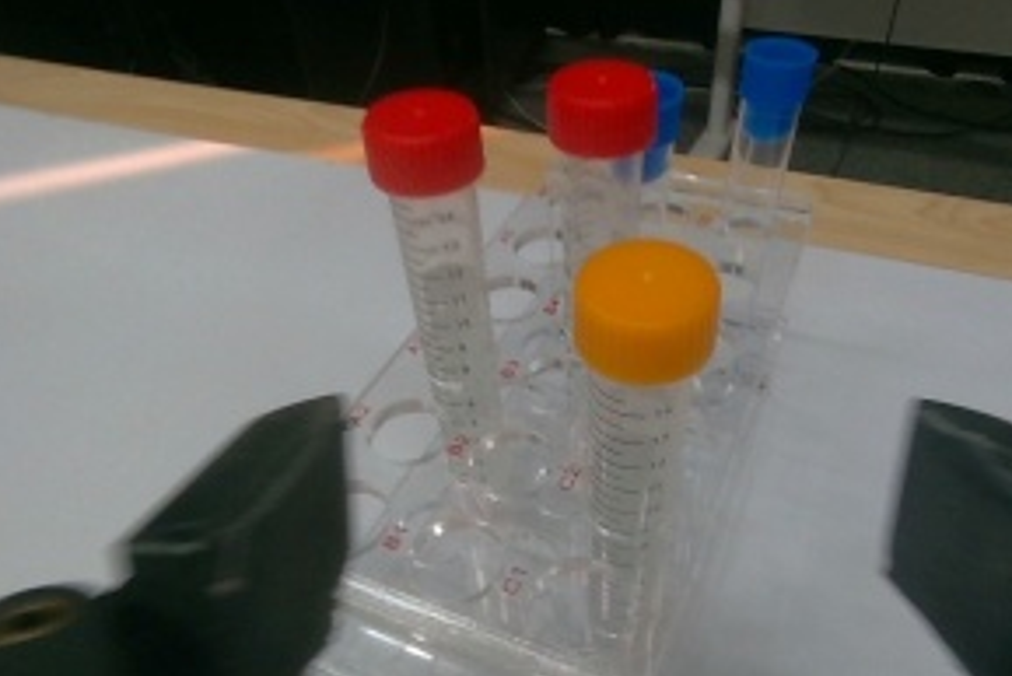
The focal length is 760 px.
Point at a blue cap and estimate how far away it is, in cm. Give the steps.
Pixel: (779, 61)
Edge pixels: (770, 135), (782, 38)
Span in pixels = √((782 - 770)² + (135 - 38)²) = 98 px
Real span ≈ 2.1 cm
Depth = focal length × real span / span in pixels = 760 × 2.1 / 98 = 16.3 cm
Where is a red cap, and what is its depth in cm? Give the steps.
Pixel: (418, 131)
Edge pixels: (365, 141), (481, 141)
Span in pixels = 481 - 365 = 116 px
Real span ≈ 2.0 cm
Depth = focal length × real span / span in pixels = 760 × 2.0 / 116 = 13.1 cm
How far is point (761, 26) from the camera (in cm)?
153.2
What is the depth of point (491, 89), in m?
1.68
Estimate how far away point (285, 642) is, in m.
0.07
